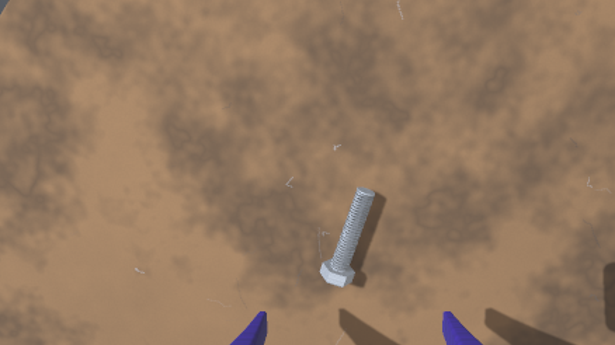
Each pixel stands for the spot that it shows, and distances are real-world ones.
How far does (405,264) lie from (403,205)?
0.089ft

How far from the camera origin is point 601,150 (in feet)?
0.542

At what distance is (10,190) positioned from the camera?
0.201 meters

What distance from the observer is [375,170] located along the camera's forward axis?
0.178m

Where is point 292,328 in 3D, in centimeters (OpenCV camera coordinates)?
(-0.6, 7.2, 20.3)

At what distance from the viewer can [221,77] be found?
0.578ft

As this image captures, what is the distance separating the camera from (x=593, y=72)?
0.158m

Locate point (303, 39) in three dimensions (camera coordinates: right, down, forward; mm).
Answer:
(-1, -51, 168)

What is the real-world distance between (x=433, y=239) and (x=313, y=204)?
0.173ft

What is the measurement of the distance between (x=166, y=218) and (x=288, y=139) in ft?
0.213

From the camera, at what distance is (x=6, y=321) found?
0.220m

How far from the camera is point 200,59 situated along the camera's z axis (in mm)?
175

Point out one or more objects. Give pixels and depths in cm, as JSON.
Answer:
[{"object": "bolt", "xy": [348, 240], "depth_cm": 17.8}]

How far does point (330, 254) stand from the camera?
19.1 cm
